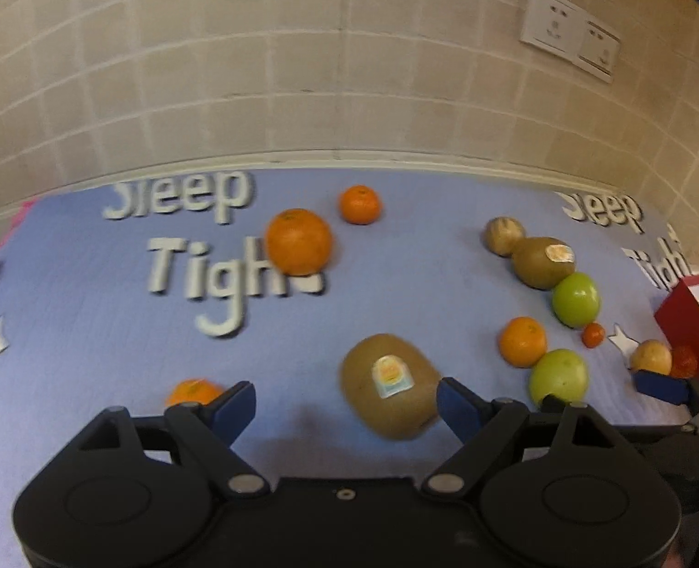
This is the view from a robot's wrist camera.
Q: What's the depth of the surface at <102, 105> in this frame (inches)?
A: 11.0 inches.
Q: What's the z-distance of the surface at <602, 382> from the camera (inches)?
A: 9.0 inches.
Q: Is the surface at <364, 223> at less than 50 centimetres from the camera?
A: Yes.
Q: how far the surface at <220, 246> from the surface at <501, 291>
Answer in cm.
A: 25.9 centimetres.
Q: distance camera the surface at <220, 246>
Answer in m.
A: 0.298 metres.
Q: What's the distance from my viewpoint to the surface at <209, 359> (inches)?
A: 8.7 inches.
